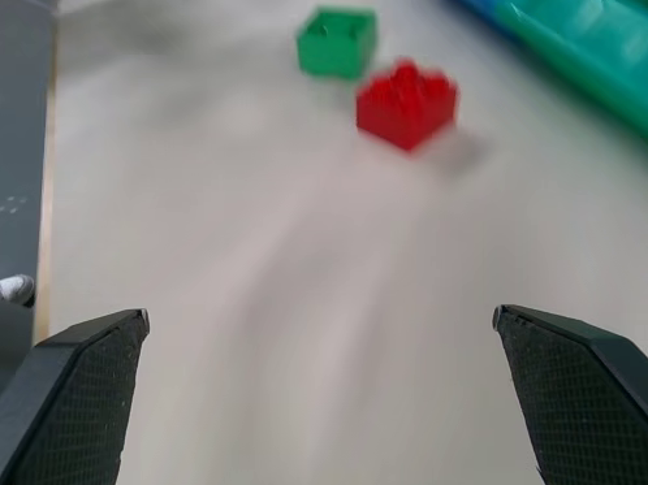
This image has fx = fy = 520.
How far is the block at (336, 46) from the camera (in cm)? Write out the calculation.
Real size ≈ 3.4 cm
Edge pixels: (334, 76), (339, 8)
Size in the image = √((339 - 334)² + (76 - 8)²) = 68 px
Distance = focal length · real size / size in the image = 520 · 3.4 / 68 = 26.0 cm
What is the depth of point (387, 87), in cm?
22.5
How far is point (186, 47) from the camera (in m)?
0.316
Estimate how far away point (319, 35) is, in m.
0.257
